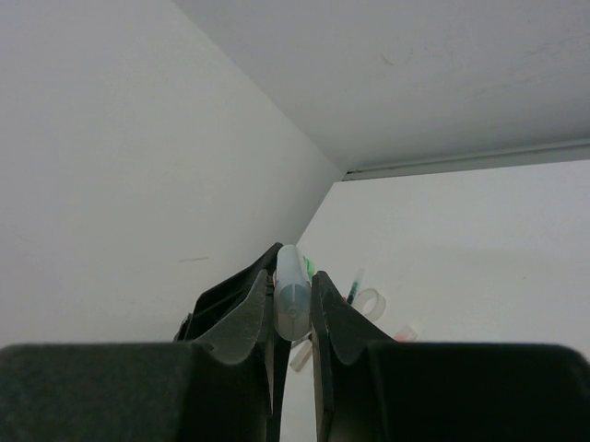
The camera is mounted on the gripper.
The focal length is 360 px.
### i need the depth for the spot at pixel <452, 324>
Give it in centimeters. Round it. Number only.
46

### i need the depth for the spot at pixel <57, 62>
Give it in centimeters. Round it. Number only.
68

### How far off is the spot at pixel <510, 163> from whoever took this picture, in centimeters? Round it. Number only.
58

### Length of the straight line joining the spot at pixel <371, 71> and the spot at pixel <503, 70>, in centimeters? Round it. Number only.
22

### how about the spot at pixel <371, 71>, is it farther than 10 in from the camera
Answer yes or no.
yes

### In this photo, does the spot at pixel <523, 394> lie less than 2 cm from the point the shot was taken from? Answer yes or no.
no

